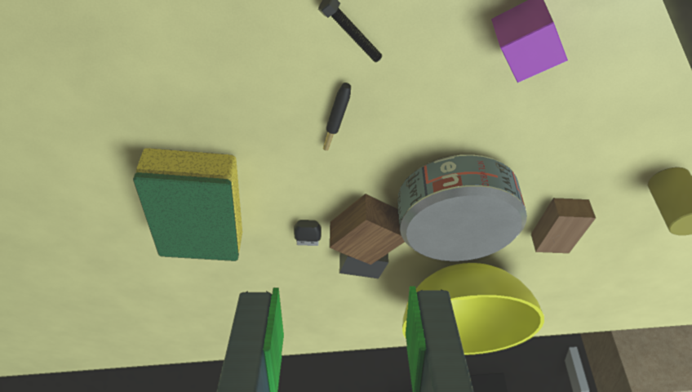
Tell me the sideways distance I'd have to cover to line up with the block located at (x=362, y=266). (Unit: centimeters)
Answer:
1.6 right
The sponge located at (x=191, y=203), left or right of the fingertips, and how much? (Unit: centimeters)
Answer:
10.0 left
How far are you from the plug located at (x=308, y=233)? Measure from the fingertips. (Unit: centimeters)
Answer:
27.1
Which of the cube located at (x=529, y=39) and the can located at (x=461, y=207) sits nearer to my fingertips?
Answer:
cube
camera to the block located at (x=366, y=229) distance pls
(Unit: centimeters)
Answer:
36.2
For alignment with the point at (x=159, y=140), would you move the gripper left or right?
Answer:
left
What's the straight-line gap from fingertip to the plug located at (x=337, y=113)? (Unit: centimeters)
Answer:
19.1
